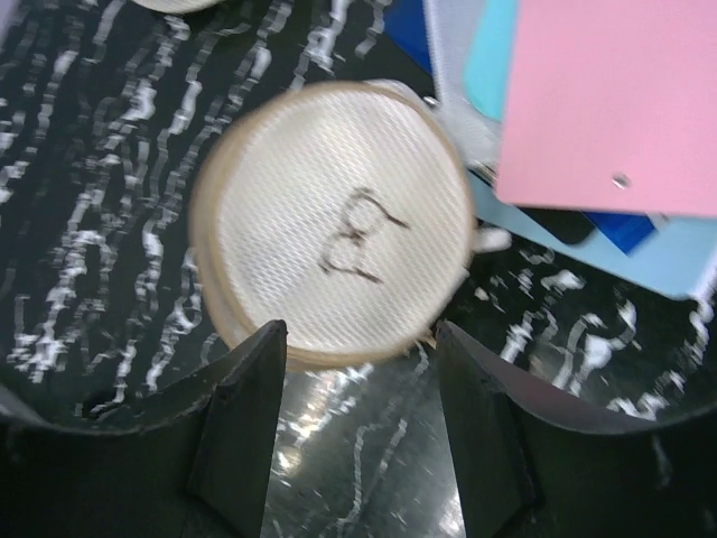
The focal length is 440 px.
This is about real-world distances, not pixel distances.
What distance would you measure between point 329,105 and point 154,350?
0.879ft

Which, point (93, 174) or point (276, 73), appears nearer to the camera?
point (276, 73)

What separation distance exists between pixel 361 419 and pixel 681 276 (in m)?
0.23

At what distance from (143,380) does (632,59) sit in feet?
1.44

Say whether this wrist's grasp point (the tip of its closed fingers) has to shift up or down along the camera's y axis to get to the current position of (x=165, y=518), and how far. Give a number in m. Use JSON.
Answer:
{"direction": "down", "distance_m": 0.017}

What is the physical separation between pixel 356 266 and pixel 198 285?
176 millimetres

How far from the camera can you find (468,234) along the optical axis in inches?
10.64

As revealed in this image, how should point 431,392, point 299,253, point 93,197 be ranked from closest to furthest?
point 299,253 → point 431,392 → point 93,197

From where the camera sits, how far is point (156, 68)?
0.42m

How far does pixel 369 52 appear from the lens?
346mm

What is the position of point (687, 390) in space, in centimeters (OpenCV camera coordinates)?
(19.4, 7.0, 26.0)

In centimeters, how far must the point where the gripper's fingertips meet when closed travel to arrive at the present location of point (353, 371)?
18.4

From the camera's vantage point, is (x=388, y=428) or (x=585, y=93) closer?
(x=585, y=93)

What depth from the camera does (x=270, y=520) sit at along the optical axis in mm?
333

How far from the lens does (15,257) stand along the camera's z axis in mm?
449

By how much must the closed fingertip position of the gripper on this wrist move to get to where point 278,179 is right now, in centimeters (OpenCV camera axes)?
(-4.7, -7.4, 10.5)

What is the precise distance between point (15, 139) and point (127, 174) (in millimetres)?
168

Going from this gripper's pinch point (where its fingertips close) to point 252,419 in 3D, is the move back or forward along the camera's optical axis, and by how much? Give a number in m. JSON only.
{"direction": "back", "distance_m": 0.044}

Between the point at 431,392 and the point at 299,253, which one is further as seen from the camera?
the point at 431,392

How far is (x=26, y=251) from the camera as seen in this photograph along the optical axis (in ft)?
1.46

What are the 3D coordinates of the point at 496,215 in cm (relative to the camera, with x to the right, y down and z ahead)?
(9.2, -4.0, 30.2)

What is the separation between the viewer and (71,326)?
41.6 cm

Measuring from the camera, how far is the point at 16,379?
0.43 m

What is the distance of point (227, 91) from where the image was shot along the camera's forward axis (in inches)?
15.22

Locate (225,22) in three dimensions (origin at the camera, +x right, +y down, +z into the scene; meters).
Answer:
(-0.125, -0.228, 0.395)

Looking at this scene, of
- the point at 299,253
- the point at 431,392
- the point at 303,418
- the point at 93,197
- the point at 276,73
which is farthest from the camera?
the point at 93,197

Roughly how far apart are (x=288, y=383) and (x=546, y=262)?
0.682ft
